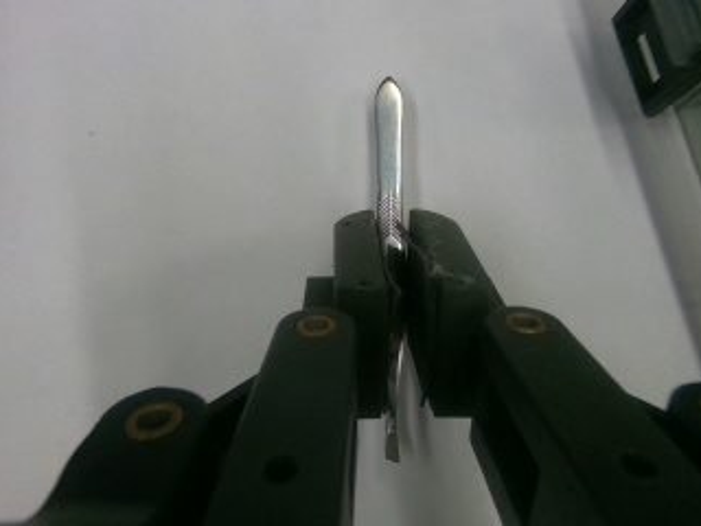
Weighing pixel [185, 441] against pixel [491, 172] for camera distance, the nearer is pixel [185, 441].
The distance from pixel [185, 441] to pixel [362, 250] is 0.045 m.
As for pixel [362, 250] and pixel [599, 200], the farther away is pixel [599, 200].
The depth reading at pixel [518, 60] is 0.121 m.
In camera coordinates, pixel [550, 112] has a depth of 0.118 m.
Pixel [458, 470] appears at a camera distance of 0.104 m.
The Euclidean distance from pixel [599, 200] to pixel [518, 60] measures 0.041 m.
